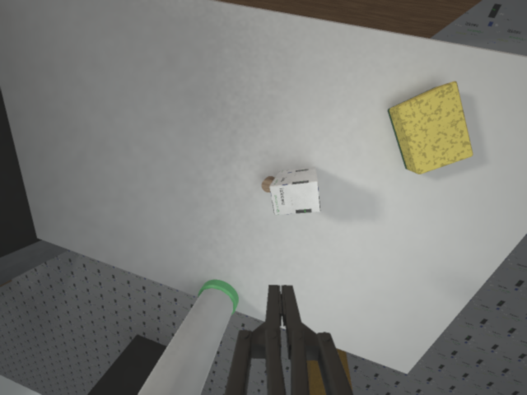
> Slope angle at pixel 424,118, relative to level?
about 0 deg
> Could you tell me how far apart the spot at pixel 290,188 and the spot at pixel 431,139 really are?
about 18.0 cm
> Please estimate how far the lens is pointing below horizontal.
about 67 deg
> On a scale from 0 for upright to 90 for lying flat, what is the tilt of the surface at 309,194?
about 90 deg
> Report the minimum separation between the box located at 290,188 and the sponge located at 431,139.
about 11.4 cm
